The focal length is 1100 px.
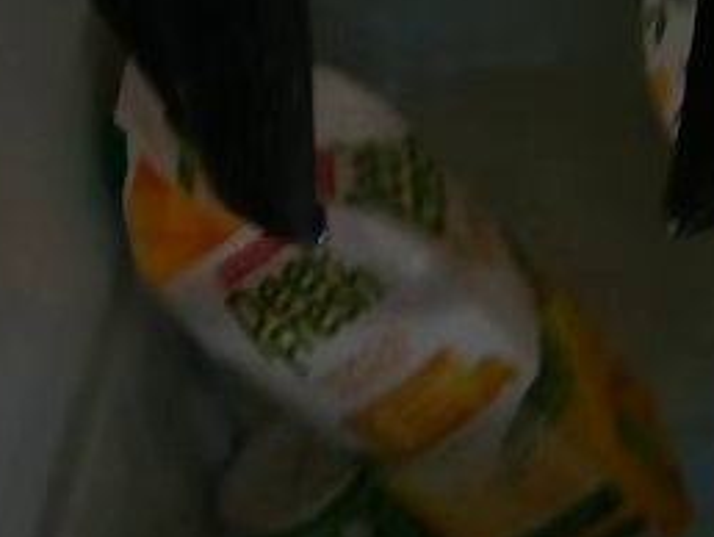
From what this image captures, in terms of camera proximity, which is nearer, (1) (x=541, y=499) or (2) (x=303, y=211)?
(2) (x=303, y=211)

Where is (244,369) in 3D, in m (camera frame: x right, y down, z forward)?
(-0.021, 0.019, 0.209)

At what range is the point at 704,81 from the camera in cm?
9.0

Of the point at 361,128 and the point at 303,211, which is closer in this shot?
the point at 303,211

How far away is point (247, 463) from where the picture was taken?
10.41 inches

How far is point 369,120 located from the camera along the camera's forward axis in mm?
226

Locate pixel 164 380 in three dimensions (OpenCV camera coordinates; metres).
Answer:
(-0.040, 0.024, 0.229)

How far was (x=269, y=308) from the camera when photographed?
0.674ft

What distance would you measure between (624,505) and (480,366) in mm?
56

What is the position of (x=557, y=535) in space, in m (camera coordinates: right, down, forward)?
(0.046, 0.061, 0.243)

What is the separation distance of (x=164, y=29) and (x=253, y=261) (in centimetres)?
12.7

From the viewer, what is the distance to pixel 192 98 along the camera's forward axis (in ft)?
0.279

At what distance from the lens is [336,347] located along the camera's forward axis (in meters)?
0.206

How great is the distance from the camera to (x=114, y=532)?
0.611 ft

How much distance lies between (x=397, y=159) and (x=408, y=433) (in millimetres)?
55

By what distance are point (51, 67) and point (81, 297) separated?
3.7cm

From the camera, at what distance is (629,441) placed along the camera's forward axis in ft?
0.793

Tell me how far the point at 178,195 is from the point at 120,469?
0.049 m

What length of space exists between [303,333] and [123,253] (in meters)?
0.037

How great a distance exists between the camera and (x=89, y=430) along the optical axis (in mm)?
181
